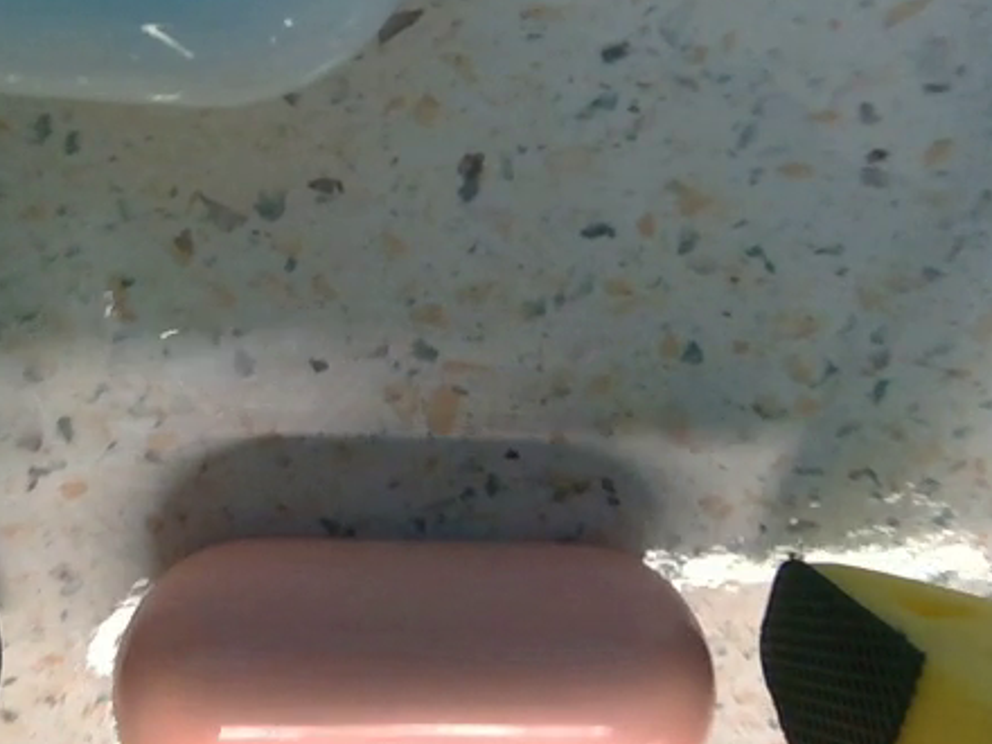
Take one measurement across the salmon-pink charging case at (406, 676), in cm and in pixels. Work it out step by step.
Physical span: about 5.7 cm
Edge pixels: (118, 676), (711, 676)
Span in the image = 711 - 118 = 593 px
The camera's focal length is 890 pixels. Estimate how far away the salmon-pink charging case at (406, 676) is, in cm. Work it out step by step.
Distance = focal length * physical span / span in the image = 890 * 5.7 / 593 = 8.6 cm
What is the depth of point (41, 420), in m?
0.085
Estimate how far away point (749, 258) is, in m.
0.080
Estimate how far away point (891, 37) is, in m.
0.070
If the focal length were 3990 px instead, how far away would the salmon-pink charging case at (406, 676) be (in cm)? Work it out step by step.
Distance = focal length * physical span / span in the image = 3990 * 5.7 / 593 = 38.4 cm
